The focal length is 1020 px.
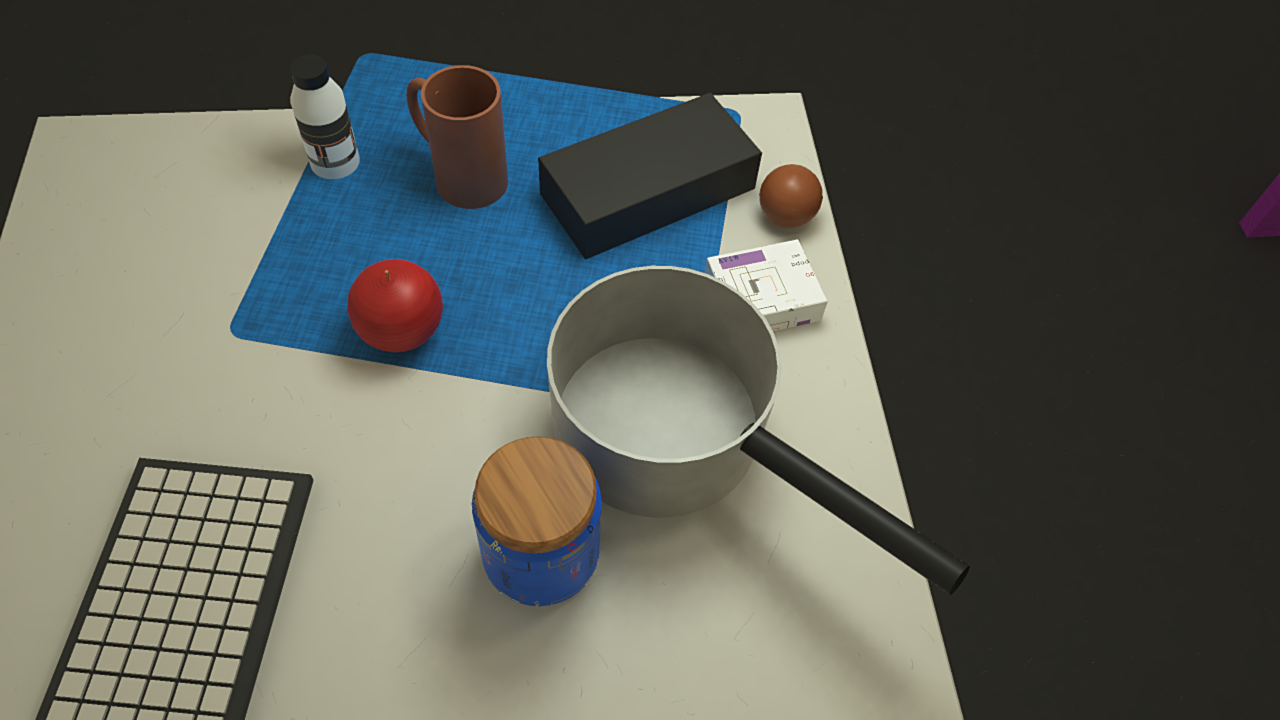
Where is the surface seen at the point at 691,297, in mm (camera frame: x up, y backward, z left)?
(49, -810, -41)

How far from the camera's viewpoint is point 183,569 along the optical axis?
723mm

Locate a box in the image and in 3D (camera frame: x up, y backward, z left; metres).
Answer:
(774, 282), at (0.066, -0.867, -0.114)

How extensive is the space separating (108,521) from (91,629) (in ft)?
0.30

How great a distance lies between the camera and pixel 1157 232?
5.935ft

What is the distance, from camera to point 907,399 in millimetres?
1595

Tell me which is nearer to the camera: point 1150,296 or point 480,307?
point 480,307

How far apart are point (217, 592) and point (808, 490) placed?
41.4 centimetres

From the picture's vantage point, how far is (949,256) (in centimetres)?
175.7

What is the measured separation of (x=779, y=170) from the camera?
90.9 cm

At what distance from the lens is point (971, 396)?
5.261 ft

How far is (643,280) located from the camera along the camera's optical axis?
79.6cm

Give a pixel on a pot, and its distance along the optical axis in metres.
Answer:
(690, 398), 0.831 metres

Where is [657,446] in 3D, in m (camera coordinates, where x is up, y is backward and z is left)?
(-0.068, -0.805, -0.014)

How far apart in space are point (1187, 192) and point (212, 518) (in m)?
1.77

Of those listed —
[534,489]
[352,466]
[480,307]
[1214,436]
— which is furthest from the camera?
[1214,436]

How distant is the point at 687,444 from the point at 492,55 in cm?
137.9

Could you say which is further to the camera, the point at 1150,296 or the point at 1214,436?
the point at 1150,296

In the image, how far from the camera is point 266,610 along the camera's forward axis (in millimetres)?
710
